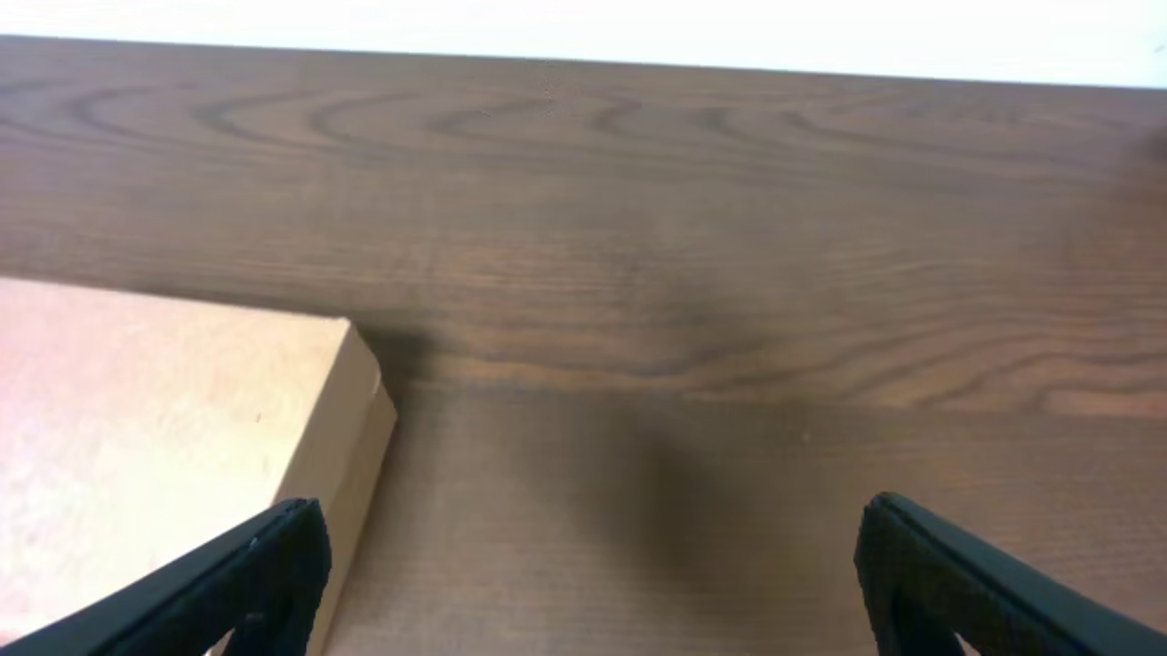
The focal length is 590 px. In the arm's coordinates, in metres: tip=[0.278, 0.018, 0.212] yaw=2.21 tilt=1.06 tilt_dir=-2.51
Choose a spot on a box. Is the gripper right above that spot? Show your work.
Box: at (165, 454)
Where the gripper would land: below the picture
Gap right in the picture ≈ -0.154 m
Gap up in the picture ≈ 0.062 m
Picture right, in the arm's axes = (cos(yaw), sin(yaw)) = (cos(2.21), sin(2.21)) = (-0.597, 0.803)
Picture up, in the arm's axes = (-sin(yaw), cos(yaw)) = (-0.803, -0.597)
Move = gap right * picture right + gap up * picture up = -0.154 * (-0.597, 0.803) + 0.062 * (-0.803, -0.597) = (0.042, -0.161) m
New position = tip + move = (0.278, 0.018) + (0.042, -0.161) = (0.320, -0.143) m
Length of the move = sqrt(0.042^2 + (-0.161)^2) = 0.166 m
Lined up (within 0.02 m)? 0.166 >= 0.02, so no
